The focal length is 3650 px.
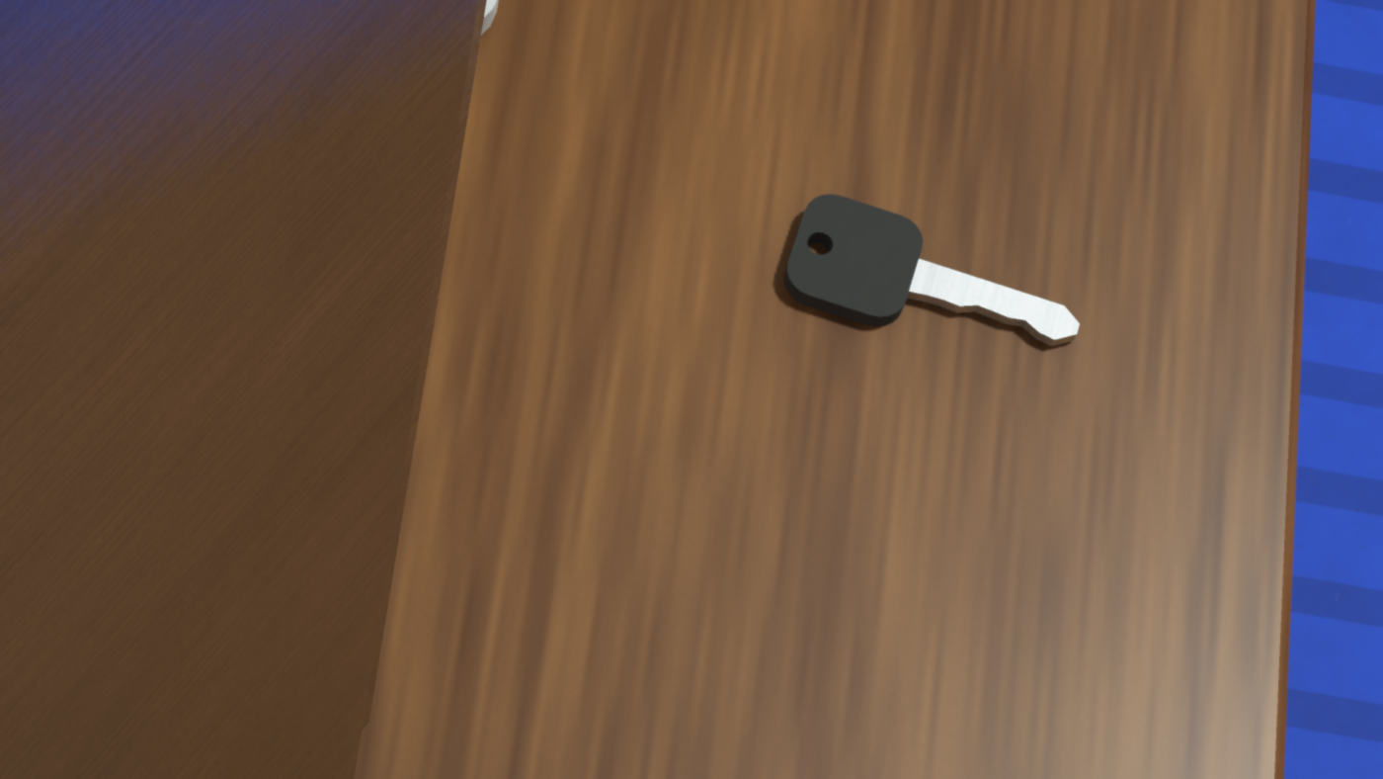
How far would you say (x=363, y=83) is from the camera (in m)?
0.33

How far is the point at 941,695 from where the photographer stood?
0.53m

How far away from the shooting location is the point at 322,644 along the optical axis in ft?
1.46

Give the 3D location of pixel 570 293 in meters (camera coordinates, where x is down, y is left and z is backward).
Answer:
(-0.015, 0.018, -0.553)

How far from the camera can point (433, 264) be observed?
387 millimetres

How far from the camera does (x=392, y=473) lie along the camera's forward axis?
1.396 ft

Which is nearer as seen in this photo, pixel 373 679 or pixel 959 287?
pixel 373 679

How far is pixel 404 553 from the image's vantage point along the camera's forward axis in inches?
20.81

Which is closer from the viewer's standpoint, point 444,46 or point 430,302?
point 444,46

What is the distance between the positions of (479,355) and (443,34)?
0.21 metres

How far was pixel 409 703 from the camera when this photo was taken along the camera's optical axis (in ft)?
1.70

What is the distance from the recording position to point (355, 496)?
417 mm

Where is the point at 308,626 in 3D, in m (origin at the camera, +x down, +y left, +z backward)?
(0.028, 0.046, -0.434)

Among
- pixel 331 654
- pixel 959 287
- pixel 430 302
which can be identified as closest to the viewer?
pixel 430 302

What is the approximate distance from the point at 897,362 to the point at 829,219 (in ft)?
0.08

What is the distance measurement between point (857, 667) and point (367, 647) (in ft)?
0.30

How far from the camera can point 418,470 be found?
0.54 metres

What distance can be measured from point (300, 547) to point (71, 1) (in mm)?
155

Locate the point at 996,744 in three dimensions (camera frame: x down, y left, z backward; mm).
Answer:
(51, -44, -527)

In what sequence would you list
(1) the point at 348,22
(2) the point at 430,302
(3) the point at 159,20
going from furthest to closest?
1. (2) the point at 430,302
2. (1) the point at 348,22
3. (3) the point at 159,20

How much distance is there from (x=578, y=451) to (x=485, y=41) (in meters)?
0.07

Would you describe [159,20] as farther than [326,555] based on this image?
No

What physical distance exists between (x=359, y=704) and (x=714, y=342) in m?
0.10
